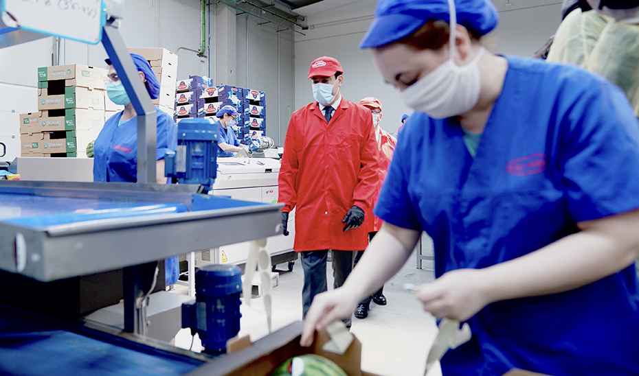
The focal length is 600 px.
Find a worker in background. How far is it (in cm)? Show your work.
Pixel: (328, 180)
Edges: (332, 58), (346, 324)
Size in pixels = sqrt((346 - 332)^2 + (324 - 58)^2) = 266 px
Actual size ≈ 150.6 cm
Distance from the camera = focal length * actual size / size in pixels = 600 * 150.6 / 266 = 339.7 cm
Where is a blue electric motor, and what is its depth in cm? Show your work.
Pixel: (215, 306)
Edges: (208, 352), (221, 264)
Size in pixels = sqrt((221 - 208)^2 + (352 - 264)^2) = 89 px
Actual size ≈ 28.8 cm
Distance from the camera = focal length * actual size / size in pixels = 600 * 28.8 / 89 = 194.2 cm
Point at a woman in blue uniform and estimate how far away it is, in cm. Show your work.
Pixel: (126, 140)
Edges: (132, 53), (167, 284)
Size in pixels = sqrt((167 - 132)^2 + (284 - 53)^2) = 234 px
Actual size ≈ 112.4 cm
Distance from the camera = focal length * actual size / size in pixels = 600 * 112.4 / 234 = 288.2 cm
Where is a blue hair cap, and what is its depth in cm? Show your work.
Pixel: (148, 75)
Edges: (130, 54), (159, 96)
Size in pixels = sqrt((159 - 130)^2 + (96 - 54)^2) = 51 px
Actual size ≈ 24.8 cm
Distance from the camera = focal length * actual size / size in pixels = 600 * 24.8 / 51 = 291.8 cm
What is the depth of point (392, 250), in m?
1.651
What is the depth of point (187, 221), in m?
1.518
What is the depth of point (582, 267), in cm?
138.7
